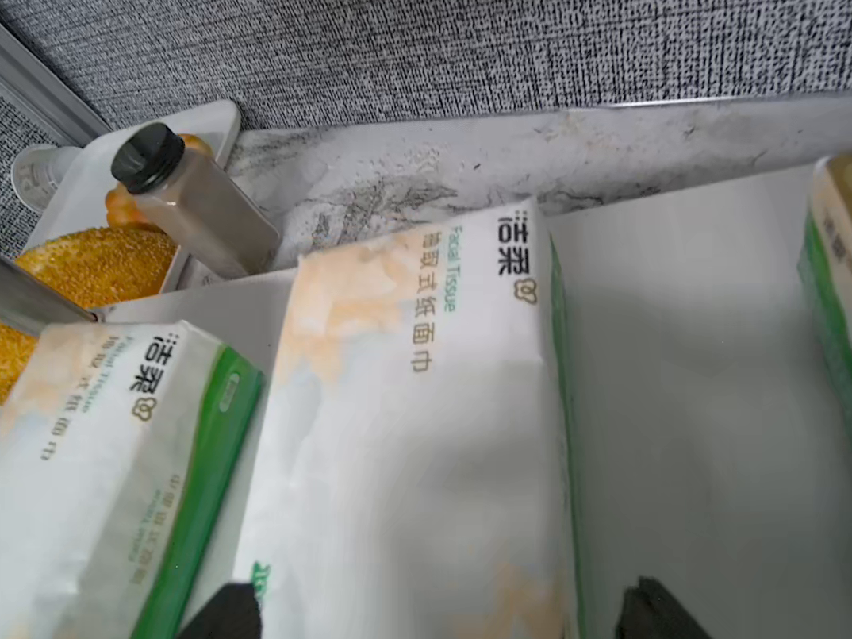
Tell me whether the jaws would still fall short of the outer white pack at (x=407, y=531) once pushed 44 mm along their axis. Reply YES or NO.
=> NO
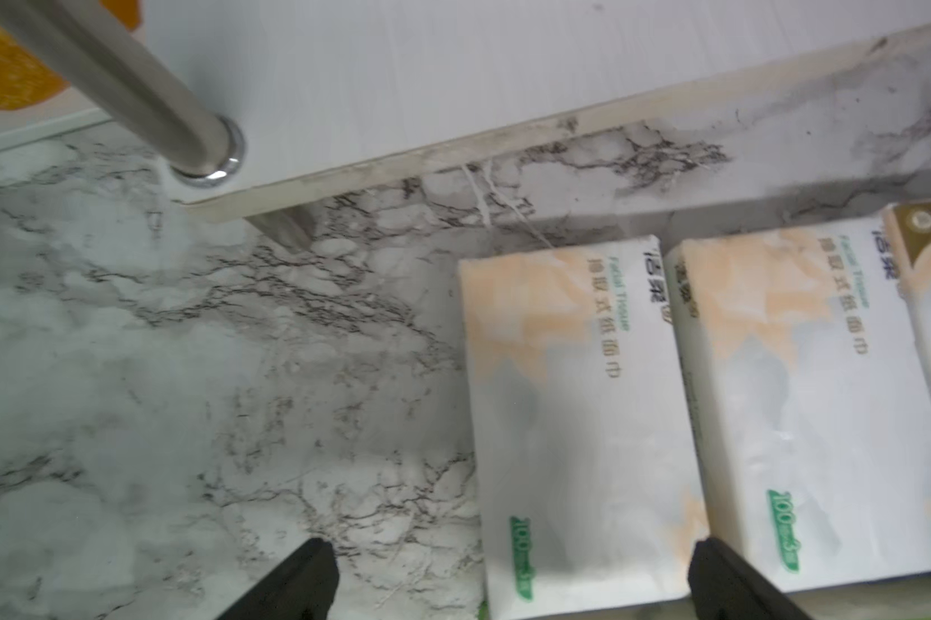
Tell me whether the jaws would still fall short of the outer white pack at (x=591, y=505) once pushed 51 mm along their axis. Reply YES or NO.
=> NO
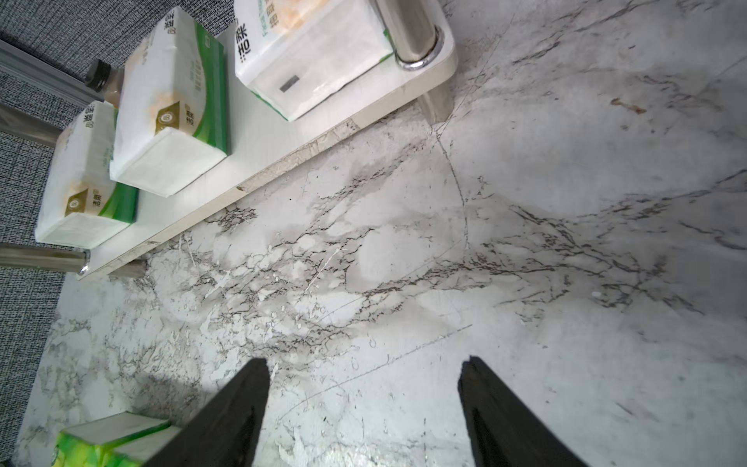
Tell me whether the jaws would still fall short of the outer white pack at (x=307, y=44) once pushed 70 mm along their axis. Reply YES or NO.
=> YES
